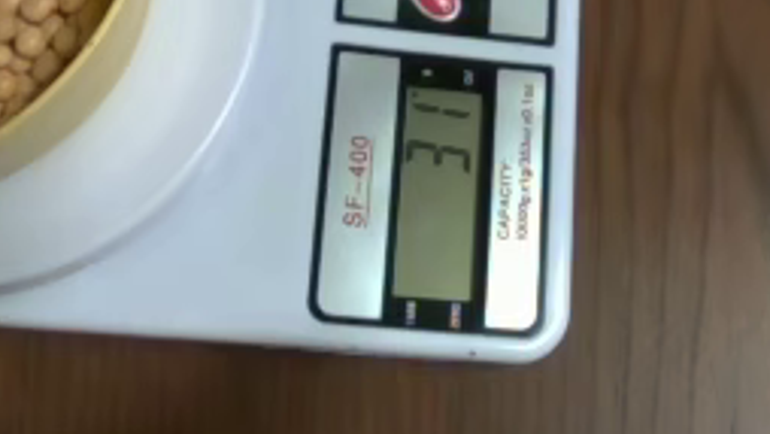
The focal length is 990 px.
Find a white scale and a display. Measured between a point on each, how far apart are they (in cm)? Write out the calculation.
White scale: pixel (304, 192), depth ≈ 23.6 cm
Display: pixel (438, 189), depth ≈ 24.0 cm
Gap in the image plane ≈ 3.2 cm
Depth gap = 24.0 − 23.6 = 0.4 cm
Total distance = √(gap in the image plane² + depth gap²) = √(3.2² + 0.4²) = 3.2 cm
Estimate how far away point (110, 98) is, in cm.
21.6
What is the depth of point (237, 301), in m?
0.229
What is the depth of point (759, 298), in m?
0.252
